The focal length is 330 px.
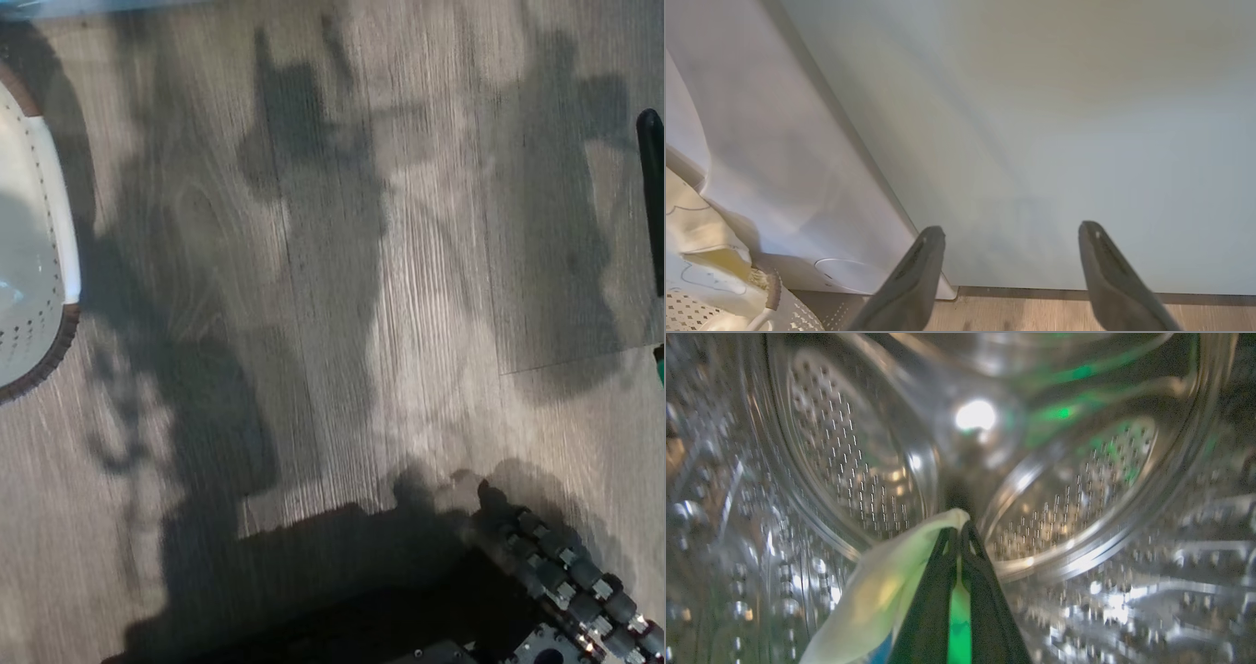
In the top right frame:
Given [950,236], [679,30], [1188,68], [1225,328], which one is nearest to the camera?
[1188,68]

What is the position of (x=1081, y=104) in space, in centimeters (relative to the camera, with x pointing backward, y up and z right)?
(-17.9, 3.5, 6.8)

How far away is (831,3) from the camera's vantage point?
17.1 centimetres

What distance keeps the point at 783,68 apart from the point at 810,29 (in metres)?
0.04

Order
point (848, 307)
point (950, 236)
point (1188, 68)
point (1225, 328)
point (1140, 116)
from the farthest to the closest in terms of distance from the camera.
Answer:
point (848, 307) > point (1225, 328) > point (950, 236) > point (1140, 116) > point (1188, 68)

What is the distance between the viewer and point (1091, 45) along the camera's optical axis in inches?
6.10

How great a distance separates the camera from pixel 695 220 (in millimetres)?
335

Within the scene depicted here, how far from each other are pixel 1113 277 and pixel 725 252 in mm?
422

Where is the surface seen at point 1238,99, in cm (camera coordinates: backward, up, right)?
(-15.5, 3.7, 14.8)

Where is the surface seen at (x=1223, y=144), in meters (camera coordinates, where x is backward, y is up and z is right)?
(-0.176, 0.014, 0.159)

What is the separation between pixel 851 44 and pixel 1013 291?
398 mm

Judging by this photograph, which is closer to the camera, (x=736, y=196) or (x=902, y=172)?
(x=902, y=172)

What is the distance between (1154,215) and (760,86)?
0.29 meters

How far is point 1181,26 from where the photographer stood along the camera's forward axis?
0.14 metres

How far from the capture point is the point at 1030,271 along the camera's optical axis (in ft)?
1.11

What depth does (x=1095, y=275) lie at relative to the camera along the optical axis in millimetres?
80

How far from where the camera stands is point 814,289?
0.50 m

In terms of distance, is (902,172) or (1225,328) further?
(1225,328)

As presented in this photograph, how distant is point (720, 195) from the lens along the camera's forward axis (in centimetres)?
33.3

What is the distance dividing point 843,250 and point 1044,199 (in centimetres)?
24.2

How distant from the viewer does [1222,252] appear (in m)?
0.25

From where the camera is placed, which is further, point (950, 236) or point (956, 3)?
point (950, 236)

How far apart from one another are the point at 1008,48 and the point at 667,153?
1.119 feet
